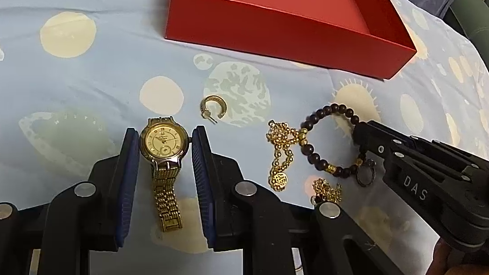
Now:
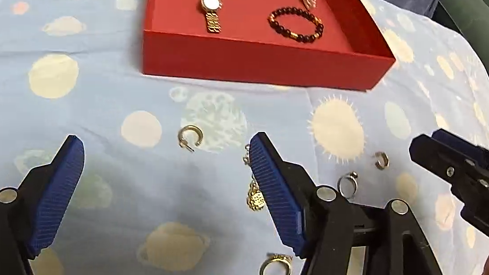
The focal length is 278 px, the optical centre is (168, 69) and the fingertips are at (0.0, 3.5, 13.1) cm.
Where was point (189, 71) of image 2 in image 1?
[214, 39]
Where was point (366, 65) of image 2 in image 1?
[387, 53]
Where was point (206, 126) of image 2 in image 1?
[229, 98]
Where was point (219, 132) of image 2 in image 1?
[243, 105]
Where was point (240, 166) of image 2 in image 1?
[264, 142]
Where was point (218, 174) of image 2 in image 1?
[241, 149]
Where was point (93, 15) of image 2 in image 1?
out of view
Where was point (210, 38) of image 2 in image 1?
[241, 3]
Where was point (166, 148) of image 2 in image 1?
[188, 117]
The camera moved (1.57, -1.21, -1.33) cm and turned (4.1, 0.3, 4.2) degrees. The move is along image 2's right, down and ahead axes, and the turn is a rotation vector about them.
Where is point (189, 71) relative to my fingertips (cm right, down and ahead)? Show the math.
Match in image 1: (214, 39)
Lens distortion: small
With the camera's turn undone = (214, 39) rotated by (-4.1, -0.3, -4.2) degrees = (211, 56)
Parallax in x = 211 - 189 = 22 px
Pixels from centre = 211 - 168 = 43 px
Depth = (focal length * move right - pixels from centre * move ahead) / parallax = (278 * 1.57 - 43 * (-1.33)) / 22 = (436.46 - (-57.19)) / 22 = 493.65 / 22 = 22.4 cm
Right of the camera = (x - centre x) * depth / focal length = (189 - 168) * 22.4 / 278 = 1.7 cm
Down from the camera = (y - centre y) * depth / focal length = (71 - 69) * 22.4 / 278 = 0.2 cm
From the fingertips = (right, down, depth) - fingertips = (1.7, 0.2, 22.4) - (0.0, 3.5, 13.1) = (1.7, -3.3, 9.3) cm
Between the fingers? no
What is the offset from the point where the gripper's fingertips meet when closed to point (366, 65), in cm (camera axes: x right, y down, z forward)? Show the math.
Match in image 1: (387, 53)
Lens distortion: too large to triangulate
Depth: about 20.7 cm
Right of the camera: about 18.2 cm
Down from the camera: about -0.3 cm
From the fingertips = (right, down, depth) - fingertips = (18.2, -0.3, 20.7) - (0.0, 3.5, 13.1) = (18.2, -3.8, 7.6) cm
Between the fingers? no
